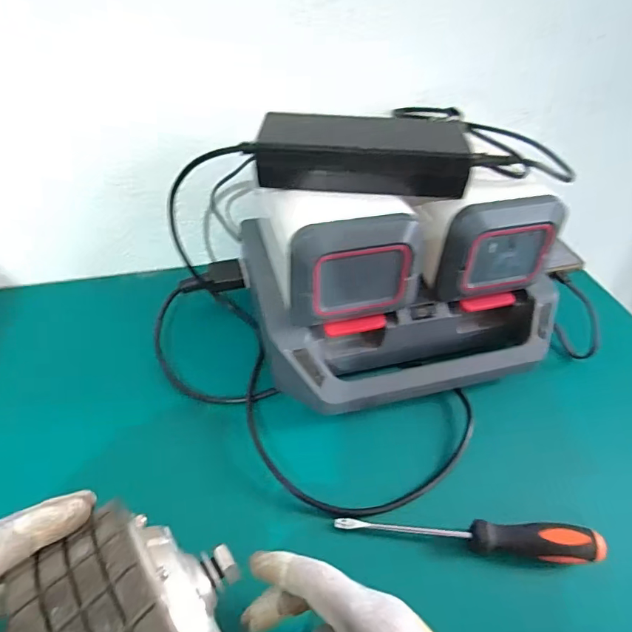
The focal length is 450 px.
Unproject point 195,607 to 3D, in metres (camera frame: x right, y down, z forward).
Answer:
(-0.058, 0.141, 0.215)

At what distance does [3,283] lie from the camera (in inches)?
20.98

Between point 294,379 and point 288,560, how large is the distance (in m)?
0.153

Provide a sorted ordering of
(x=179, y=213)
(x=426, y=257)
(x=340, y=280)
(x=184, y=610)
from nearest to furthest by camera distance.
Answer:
1. (x=184, y=610)
2. (x=340, y=280)
3. (x=426, y=257)
4. (x=179, y=213)

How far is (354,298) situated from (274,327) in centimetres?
7.4

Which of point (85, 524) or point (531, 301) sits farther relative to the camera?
point (531, 301)

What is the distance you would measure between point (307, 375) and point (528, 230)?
0.721 ft

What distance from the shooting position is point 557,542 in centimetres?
30.7

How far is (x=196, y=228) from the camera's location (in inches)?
21.91

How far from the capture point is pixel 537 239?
0.382 metres

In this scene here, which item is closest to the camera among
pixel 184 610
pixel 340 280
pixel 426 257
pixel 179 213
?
pixel 184 610

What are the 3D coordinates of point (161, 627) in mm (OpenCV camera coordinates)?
(-66, 133, 189)

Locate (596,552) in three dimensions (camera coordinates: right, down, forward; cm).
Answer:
(19.9, 16.7, 30.4)

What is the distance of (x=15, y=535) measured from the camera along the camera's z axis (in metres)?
0.207

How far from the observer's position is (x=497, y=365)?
42.7 centimetres

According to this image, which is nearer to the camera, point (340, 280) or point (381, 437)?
point (340, 280)

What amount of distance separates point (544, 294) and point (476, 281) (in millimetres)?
89

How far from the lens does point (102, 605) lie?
0.190 metres

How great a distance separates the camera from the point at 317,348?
0.393 meters

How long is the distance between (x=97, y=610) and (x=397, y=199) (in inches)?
12.92

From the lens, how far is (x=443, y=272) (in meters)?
0.396

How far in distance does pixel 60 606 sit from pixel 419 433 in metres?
0.293

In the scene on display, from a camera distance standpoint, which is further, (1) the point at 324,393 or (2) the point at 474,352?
(2) the point at 474,352
